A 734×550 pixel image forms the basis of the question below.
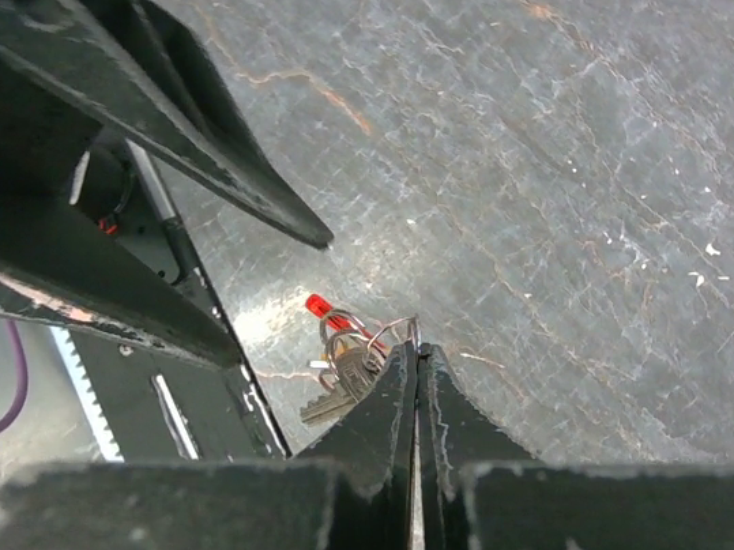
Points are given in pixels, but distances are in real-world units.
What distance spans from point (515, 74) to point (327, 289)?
0.225m

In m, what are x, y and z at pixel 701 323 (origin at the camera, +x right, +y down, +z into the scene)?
(0.247, 0.036, 0.409)

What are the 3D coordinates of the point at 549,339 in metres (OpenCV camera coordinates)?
(0.136, 0.048, 0.426)

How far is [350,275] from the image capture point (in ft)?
1.502

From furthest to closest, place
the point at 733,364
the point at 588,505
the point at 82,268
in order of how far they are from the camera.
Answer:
the point at 733,364, the point at 82,268, the point at 588,505

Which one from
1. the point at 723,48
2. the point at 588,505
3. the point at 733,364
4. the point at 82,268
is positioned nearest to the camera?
the point at 588,505

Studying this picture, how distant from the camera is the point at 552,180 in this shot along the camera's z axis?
1.452 feet

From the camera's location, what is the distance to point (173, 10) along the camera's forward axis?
51.5 cm

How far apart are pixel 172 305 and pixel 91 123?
6.0 centimetres

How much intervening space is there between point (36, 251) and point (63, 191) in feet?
0.142

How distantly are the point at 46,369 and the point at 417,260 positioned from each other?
0.303m

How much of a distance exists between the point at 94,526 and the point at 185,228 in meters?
0.474

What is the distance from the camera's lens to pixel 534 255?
43.7cm

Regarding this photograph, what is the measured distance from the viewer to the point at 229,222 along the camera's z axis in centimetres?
48.0

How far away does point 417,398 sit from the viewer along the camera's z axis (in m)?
0.109

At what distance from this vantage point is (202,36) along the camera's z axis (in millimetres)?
507

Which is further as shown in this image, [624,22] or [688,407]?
[624,22]

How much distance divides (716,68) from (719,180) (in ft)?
0.294

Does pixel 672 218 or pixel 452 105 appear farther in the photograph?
pixel 452 105

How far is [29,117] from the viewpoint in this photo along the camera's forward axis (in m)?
0.163

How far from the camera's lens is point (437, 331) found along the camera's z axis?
0.441 m

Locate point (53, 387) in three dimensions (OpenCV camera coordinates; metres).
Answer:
(-0.242, 0.088, 0.481)

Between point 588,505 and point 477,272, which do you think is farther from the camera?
point 477,272
